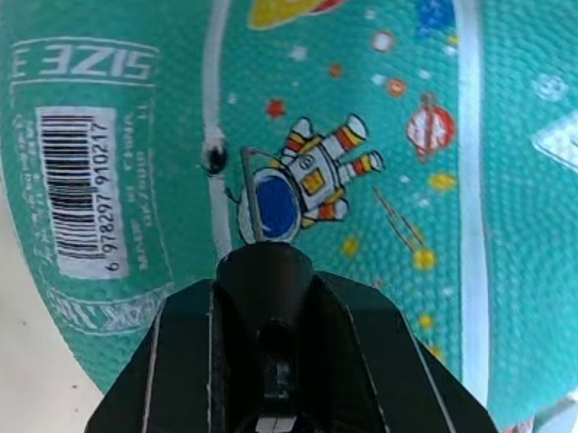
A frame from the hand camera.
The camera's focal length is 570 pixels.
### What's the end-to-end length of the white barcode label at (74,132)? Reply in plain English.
Maybe 3.3 cm.

